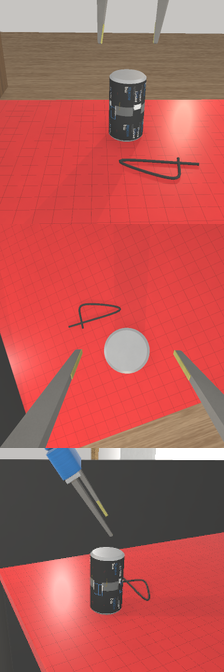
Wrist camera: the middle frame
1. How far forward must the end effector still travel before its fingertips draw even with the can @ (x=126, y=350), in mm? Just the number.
46
